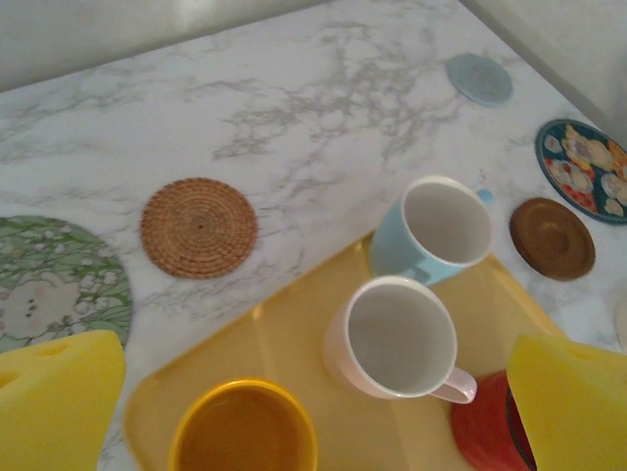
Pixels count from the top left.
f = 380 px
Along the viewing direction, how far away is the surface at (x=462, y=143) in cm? 50.9
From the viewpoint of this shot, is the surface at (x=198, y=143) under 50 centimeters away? yes
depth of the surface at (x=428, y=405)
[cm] 34.1
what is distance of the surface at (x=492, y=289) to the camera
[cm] 41.1
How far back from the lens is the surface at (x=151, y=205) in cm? 36.1
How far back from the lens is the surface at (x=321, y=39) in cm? 53.5
